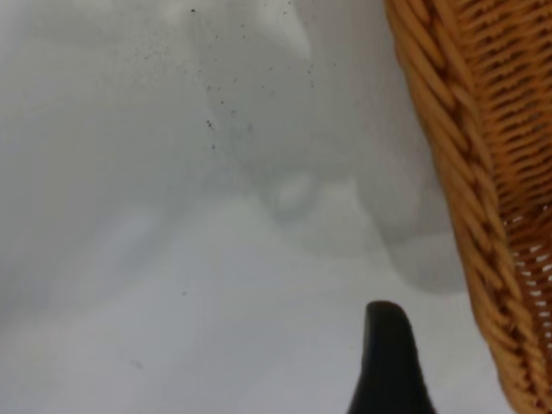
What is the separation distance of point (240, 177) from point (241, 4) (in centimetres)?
7.0

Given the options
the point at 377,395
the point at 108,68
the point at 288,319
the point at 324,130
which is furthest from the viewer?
the point at 288,319

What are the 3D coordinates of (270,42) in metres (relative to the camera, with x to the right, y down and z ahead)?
(-0.002, -0.066, 0.244)

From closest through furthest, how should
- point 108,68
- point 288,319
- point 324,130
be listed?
point 108,68 < point 324,130 < point 288,319

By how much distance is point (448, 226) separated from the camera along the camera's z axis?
11.34 inches

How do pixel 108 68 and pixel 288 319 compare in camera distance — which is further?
pixel 288 319

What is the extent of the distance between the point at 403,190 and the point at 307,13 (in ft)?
0.300

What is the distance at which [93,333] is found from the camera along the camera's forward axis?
0.269 meters

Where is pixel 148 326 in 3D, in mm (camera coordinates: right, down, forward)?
(-57, 54, 274)

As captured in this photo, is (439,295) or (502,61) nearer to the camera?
(502,61)

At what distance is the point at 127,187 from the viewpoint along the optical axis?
0.251m

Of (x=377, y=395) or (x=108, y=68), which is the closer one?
(x=377, y=395)

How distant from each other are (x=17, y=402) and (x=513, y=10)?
27.1 cm

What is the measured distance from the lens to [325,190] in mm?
270

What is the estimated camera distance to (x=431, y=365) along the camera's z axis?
1.043 ft

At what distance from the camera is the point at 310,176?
266mm

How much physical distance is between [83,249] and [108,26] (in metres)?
0.092

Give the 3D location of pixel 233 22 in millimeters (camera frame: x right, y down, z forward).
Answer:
(-17, -73, 238)

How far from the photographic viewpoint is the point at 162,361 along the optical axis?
28.2 centimetres

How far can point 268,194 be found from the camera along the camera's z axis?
0.265 meters

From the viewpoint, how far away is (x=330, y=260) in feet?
0.928

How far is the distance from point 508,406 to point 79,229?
0.252 m

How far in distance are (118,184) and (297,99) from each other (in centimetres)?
8.2
